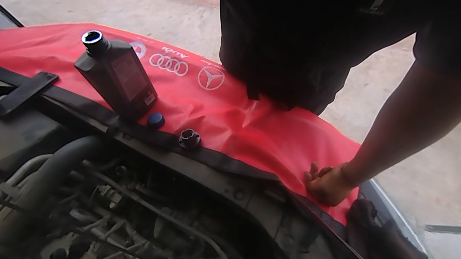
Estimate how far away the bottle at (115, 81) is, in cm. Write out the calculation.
Opposite edges: (83, 34), (149, 109)
Physical span ≈ 23.8 cm
Span in the image = √((149 − 83)² + (109 − 34)²) = 100 px
Focal length ≈ 210 px
Distance from the camera = focal length × physical span ÷ span in the image = 210 × 23.8 ÷ 100 = 50.0 cm
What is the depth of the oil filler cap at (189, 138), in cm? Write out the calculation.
Opposite edges: (178, 139), (200, 139)
Physical span ≈ 5.5 cm
Span in the image = 200 − 178 = 22 px
Distance from the camera = focal length × physical span ÷ span in the image = 210 × 5.5 ÷ 22 = 52.5 cm
